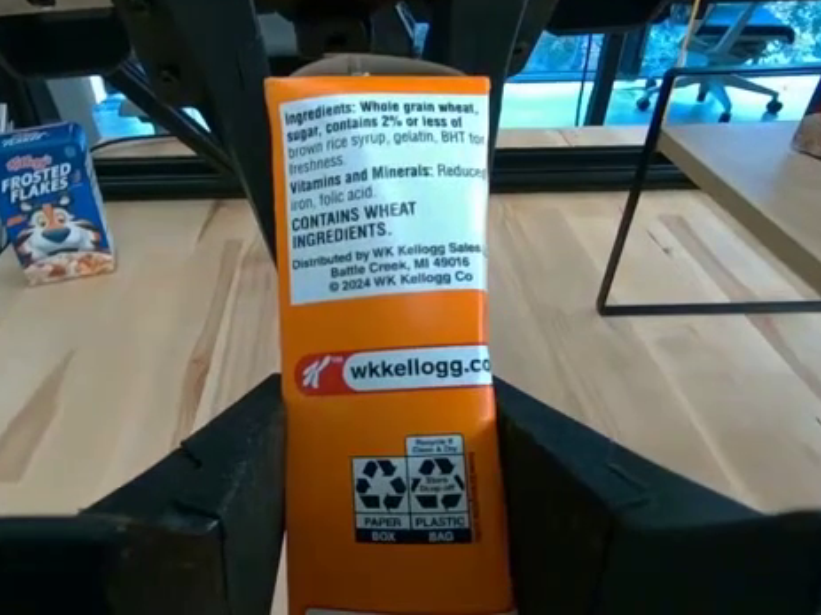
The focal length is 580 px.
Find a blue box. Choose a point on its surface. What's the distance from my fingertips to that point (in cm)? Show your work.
Where the fingertips would meet: at (385, 394), depth ≈ 10.9 cm
Blue box: at (38, 169), depth ≈ 44.3 cm
Forward = object depth - fingertip depth = 44.3 - 10.9 = 33.4 cm
Right of the fingertips ≈ -23.6 cm
Down from the fingertips ≈ -11.7 cm
Straight-line distance = √(forward² + right² + down²) = √(33.4² + (-23.6)² + (-11.7)²) = 42.5 cm
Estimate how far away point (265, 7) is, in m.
0.146
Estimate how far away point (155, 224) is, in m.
0.579
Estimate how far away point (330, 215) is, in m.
0.092
